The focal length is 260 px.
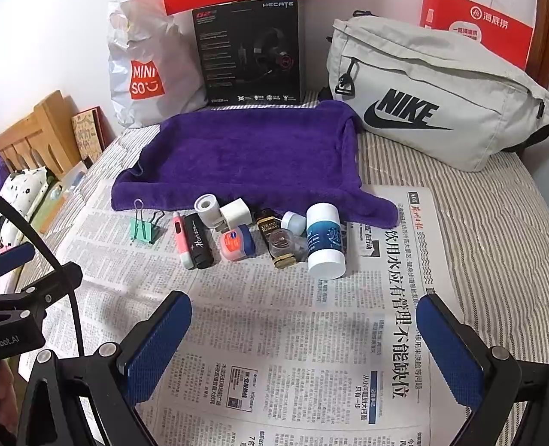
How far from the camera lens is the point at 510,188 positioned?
30.6 cm

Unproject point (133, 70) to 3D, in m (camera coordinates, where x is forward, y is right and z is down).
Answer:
(0.428, -0.305, -0.311)

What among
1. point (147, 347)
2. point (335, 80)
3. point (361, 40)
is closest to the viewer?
point (147, 347)

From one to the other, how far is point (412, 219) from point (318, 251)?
0.13m

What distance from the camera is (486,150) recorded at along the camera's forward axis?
0.29 meters

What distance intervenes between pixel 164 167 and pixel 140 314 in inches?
10.03

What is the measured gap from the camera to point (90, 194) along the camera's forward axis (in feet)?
1.34

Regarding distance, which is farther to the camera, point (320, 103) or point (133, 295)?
point (320, 103)

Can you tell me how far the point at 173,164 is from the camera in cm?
41.3

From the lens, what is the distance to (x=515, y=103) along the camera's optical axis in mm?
226

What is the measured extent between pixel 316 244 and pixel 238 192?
0.12 meters

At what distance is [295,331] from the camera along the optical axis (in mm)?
220

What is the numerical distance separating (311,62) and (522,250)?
541 millimetres

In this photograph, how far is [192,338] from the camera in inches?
8.93

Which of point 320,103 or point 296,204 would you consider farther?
point 320,103

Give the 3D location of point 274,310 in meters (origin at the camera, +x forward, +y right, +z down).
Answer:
(0.235, -0.002, 0.080)

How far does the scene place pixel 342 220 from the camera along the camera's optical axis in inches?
11.91

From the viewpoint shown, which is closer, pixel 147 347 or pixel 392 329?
pixel 147 347

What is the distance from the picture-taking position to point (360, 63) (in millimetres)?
351

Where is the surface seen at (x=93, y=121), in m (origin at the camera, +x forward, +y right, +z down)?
(0.703, -0.633, -0.338)

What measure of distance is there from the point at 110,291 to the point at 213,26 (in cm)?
48.2

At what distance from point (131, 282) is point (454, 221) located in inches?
15.95

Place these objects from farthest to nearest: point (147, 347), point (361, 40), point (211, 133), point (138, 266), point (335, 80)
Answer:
point (211, 133) → point (335, 80) → point (361, 40) → point (138, 266) → point (147, 347)
